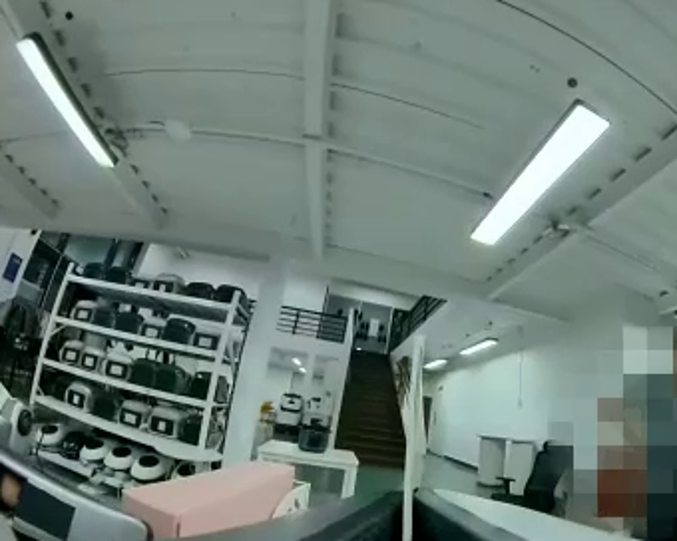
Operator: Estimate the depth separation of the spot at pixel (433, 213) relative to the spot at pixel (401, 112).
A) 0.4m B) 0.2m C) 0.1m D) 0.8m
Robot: D
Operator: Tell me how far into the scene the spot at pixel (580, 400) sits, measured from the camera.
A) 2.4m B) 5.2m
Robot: A
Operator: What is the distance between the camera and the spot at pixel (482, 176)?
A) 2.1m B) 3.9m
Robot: A
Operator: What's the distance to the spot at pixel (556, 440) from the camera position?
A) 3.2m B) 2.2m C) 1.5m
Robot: B
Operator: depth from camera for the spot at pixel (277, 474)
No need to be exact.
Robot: 0.3m
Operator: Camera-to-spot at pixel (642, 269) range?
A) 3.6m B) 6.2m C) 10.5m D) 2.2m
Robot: D
